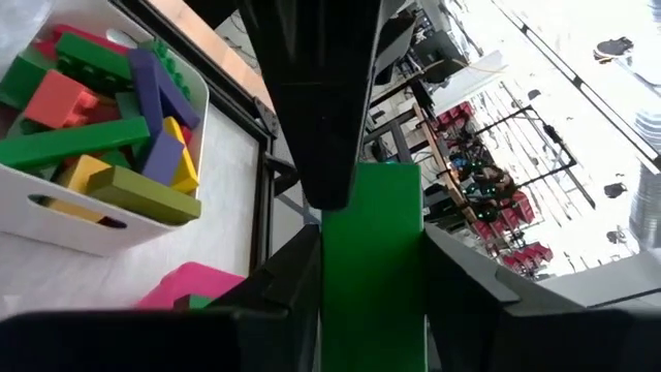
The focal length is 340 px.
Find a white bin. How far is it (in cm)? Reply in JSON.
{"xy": [31, 221], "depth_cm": 22.3}
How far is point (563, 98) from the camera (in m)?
3.701
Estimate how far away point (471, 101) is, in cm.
426.9
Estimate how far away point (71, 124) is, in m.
0.217
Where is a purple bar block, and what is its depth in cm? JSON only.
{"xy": [163, 158], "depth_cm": 26.2}
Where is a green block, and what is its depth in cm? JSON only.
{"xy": [118, 186], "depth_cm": 20.2}
